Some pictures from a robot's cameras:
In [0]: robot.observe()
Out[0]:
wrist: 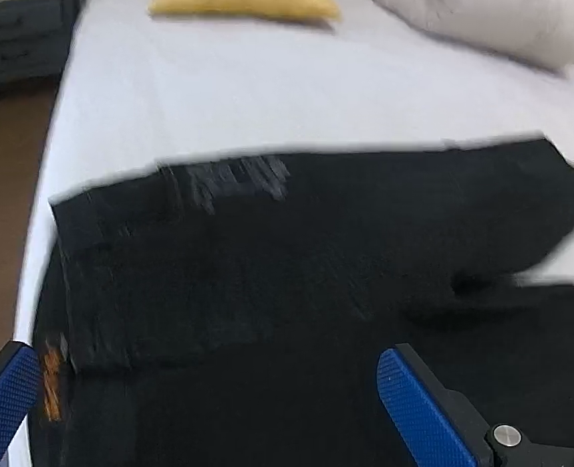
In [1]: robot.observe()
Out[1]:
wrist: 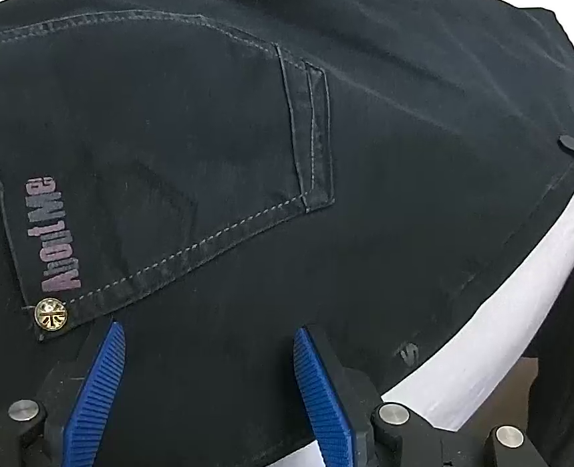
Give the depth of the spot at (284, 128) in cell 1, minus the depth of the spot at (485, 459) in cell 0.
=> 3.1 inches
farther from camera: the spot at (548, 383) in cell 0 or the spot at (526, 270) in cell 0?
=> the spot at (526, 270) in cell 0
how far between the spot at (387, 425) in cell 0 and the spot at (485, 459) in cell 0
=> 9.2 inches
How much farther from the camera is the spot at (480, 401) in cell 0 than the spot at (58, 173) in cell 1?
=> 7.5 inches
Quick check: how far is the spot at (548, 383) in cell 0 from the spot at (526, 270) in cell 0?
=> 5.8 inches
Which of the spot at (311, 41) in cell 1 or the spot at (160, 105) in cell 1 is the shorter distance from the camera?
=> the spot at (160, 105) in cell 1
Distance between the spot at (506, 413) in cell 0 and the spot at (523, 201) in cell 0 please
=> 12.0 inches
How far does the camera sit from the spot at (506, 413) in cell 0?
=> 11.7 inches
